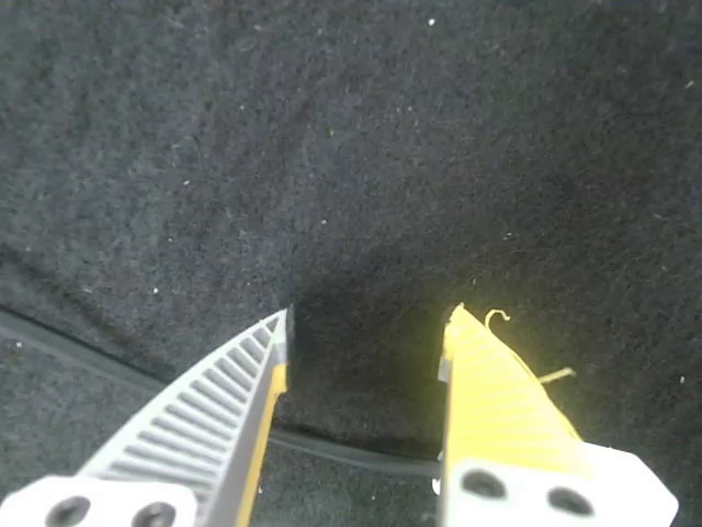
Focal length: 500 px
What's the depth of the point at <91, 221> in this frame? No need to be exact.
5 in
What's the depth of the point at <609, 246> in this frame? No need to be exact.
5 in
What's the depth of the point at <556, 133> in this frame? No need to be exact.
5 in
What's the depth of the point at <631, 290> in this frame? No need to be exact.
5 in
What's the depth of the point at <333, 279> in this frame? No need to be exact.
5 in
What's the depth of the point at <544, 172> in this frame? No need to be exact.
5 in
